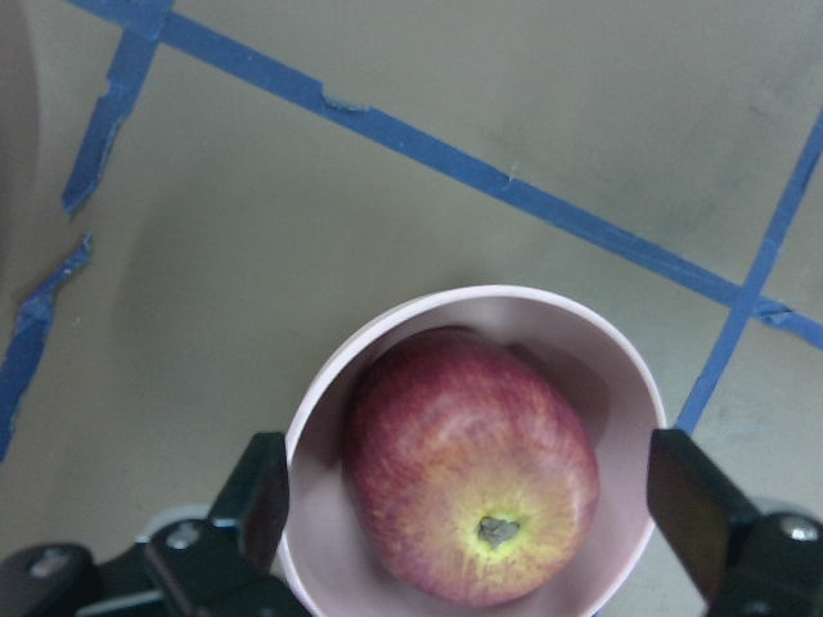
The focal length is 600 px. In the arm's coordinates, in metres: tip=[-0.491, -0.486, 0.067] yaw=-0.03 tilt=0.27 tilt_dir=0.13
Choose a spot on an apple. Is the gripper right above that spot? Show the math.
Apple: at (470, 465)
Going straight down, the gripper lands at: (462, 448)
Gap right in the image ~ 0.001 m
Gap up in the image ~ -0.004 m
Image right, in the arm's axes = (cos(yaw), sin(yaw)) = (cos(-0.03), sin(-0.03)) = (1.000, -0.030)
Image up, in the arm's axes = (-sin(yaw), cos(yaw)) = (0.030, 1.000)
Move = gap right * image right + gap up * image up = 0.001 * (1.000, -0.030) + (-0.004) * (0.030, 1.000) = (0.001, -0.004) m
Target = tip + move = (-0.491, -0.486) + (0.001, -0.004) = (-0.490, -0.490) m
Distance to move = sqrt(0.001**2 + (-0.004)**2) = 0.004 m
Lined up (within 0.02 m)? 0.004 < 0.02, so yes
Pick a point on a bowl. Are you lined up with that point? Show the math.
Bowl: at (332, 571)
Going straight down, the gripper lands at: (462, 448)
Gap right in the image ~ -0.035 m
Gap up in the image ~ -0.046 m
Image right, in the arm's axes = (cos(yaw), sin(yaw)) = (cos(-0.03), sin(-0.03)) = (1.000, -0.030)
Image up, in the arm's axes = (-sin(yaw), cos(yaw)) = (0.030, 1.000)
Move = gap right * image right + gap up * image up = -0.035 * (1.000, -0.030) + (-0.046) * (0.030, 1.000) = (-0.036, -0.045) m
Target = tip + move = (-0.491, -0.486) + (-0.036, -0.045) = (-0.527, -0.531) m
Distance to move = sqrt((-0.036)**2 + (-0.045)**2) = 0.058 m
Lined up (within 0.02 m)? 0.058 >= 0.02, so no
